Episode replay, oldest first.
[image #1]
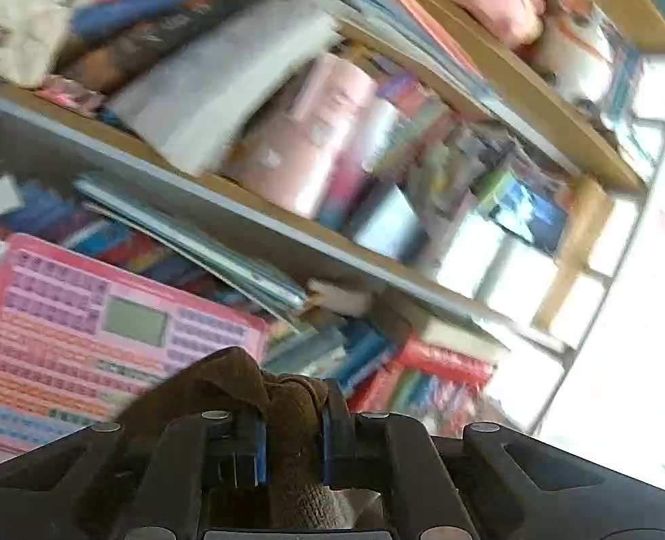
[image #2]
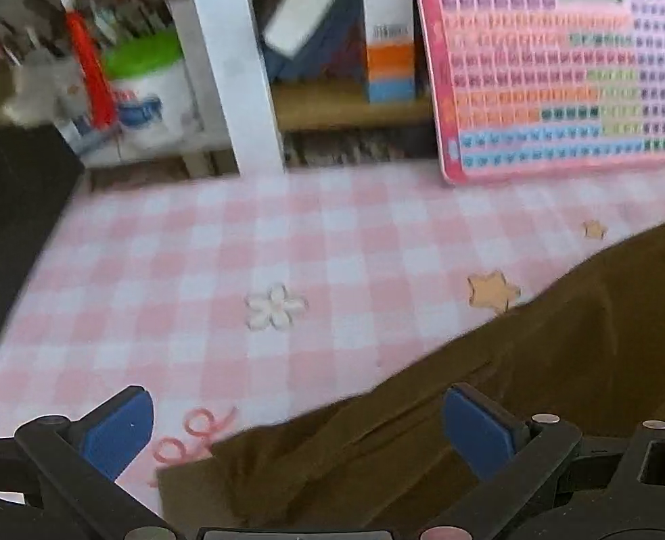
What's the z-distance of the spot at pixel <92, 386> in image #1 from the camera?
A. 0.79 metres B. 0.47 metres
B.
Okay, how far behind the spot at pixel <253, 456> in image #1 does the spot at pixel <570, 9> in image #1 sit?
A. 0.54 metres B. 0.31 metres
A.
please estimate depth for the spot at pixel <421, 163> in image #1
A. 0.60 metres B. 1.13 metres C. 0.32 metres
A.
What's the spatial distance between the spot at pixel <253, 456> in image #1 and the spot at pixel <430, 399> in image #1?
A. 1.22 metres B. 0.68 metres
B.
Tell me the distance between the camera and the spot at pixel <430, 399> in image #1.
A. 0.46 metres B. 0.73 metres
B.
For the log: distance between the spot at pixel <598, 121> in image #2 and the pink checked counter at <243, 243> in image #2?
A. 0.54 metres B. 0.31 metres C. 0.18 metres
B.
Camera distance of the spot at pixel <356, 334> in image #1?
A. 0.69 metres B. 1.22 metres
A.
